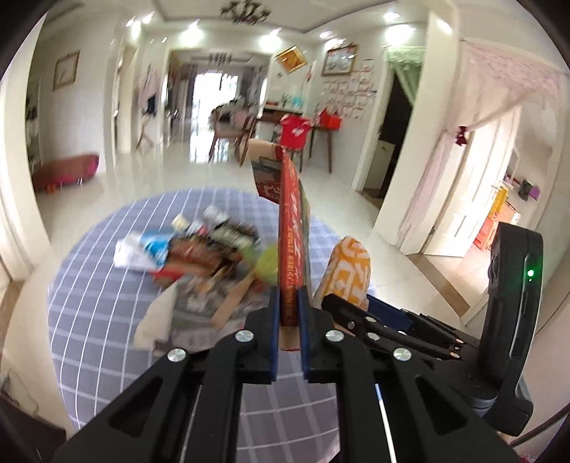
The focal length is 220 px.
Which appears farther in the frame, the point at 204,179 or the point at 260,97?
the point at 260,97

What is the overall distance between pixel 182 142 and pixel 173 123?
919mm

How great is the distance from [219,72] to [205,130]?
4.932ft

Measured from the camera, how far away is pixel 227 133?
2805mm

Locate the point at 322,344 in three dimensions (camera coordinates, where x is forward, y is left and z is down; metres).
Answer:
(0.076, -0.014, 0.041)

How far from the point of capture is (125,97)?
235.2cm

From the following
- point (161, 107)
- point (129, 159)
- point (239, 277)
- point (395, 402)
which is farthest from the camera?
point (161, 107)

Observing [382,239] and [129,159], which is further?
[129,159]

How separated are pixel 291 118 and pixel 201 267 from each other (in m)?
2.753

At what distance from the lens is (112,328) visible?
0.191 meters

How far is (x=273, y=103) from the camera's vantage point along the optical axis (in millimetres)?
3862

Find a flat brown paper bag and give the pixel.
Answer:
[292, 228]

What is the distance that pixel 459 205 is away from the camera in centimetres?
153.6

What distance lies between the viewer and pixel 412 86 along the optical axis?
5.364 feet

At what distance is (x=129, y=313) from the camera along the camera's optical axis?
0.217m

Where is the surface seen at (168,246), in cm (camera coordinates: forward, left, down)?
(27.7, 16.8, 1.2)

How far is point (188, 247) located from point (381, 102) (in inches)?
112.80

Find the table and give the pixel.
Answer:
(89, 321)

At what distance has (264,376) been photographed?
6.2 cm
